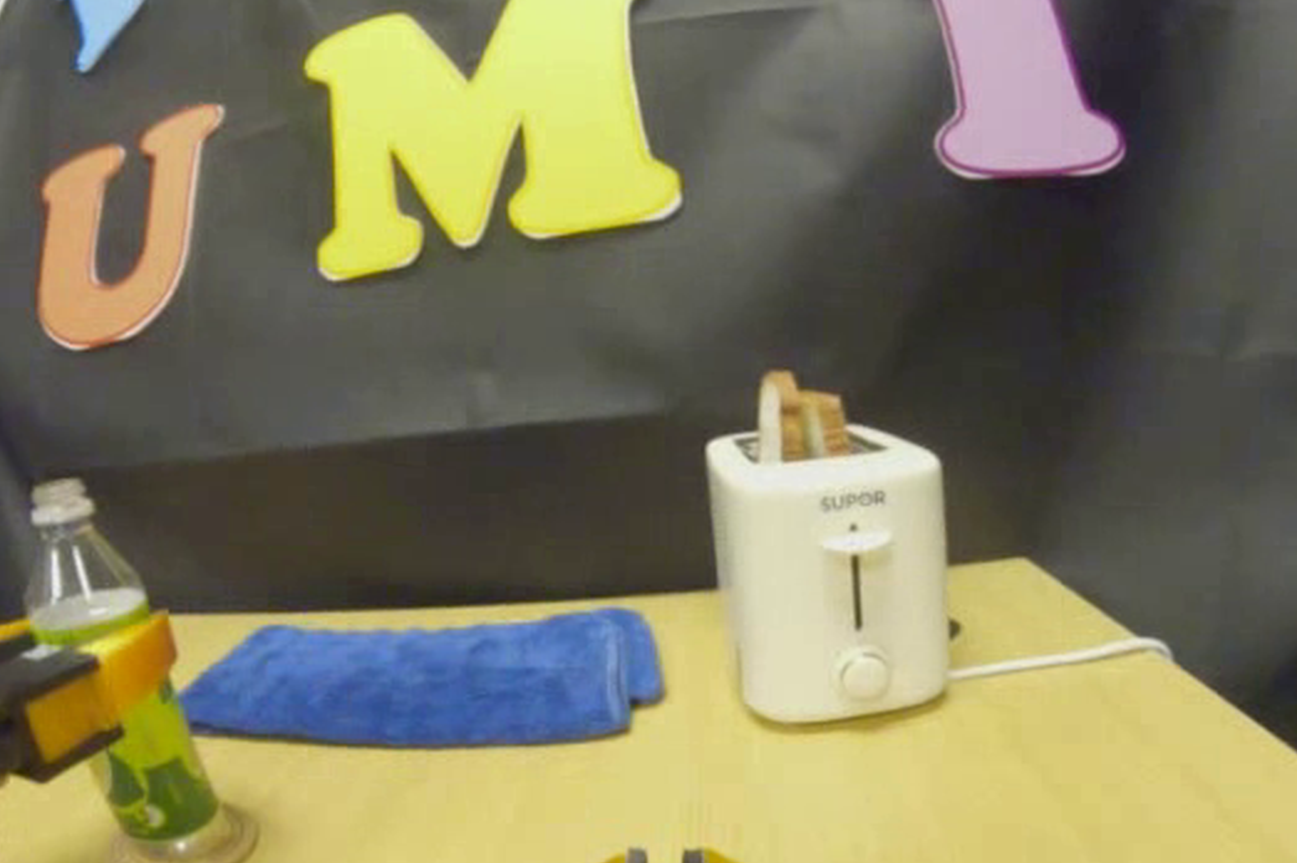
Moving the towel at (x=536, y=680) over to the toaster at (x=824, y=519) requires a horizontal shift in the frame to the right.
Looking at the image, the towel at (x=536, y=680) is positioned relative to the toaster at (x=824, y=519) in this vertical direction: down.
